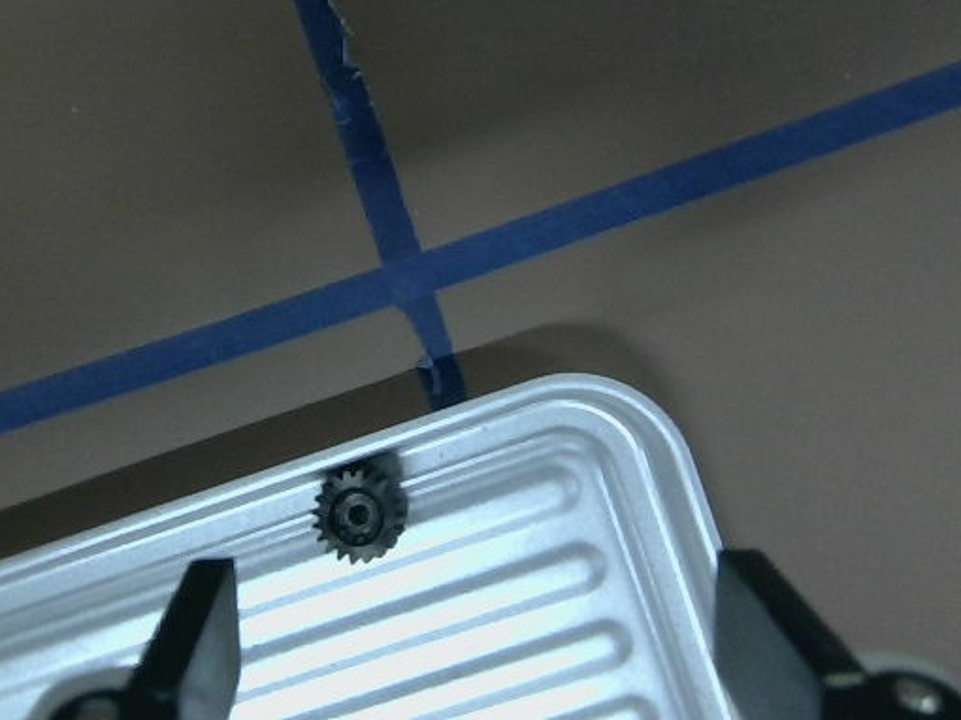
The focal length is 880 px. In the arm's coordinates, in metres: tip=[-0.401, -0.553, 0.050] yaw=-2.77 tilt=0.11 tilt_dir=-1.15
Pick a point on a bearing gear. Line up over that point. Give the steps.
Bearing gear: at (358, 502)
Spot straight below the gripper: (458, 505)
Offset right in the picture ≈ -0.023 m
Offset up in the picture ≈ 0.004 m
Picture right, in the arm's axes = (cos(yaw), sin(yaw)) = (cos(-2.77), sin(-2.77)) = (-0.932, -0.363)
Picture up, in the arm's axes = (-sin(yaw), cos(yaw)) = (0.363, -0.932)
Move = offset right × picture right + offset up × picture up = -0.023 × (-0.932, -0.363) + 0.004 × (0.363, -0.932) = (0.023, 0.005) m
New position = tip + move = (-0.401, -0.553) + (0.023, 0.005) = (-0.378, -0.548) m
Length of the move = √(0.023² + 0.005²) = 0.024 m
Lined up to begin with (within 0.02 m)? 0.024 ≥ 0.02, so no
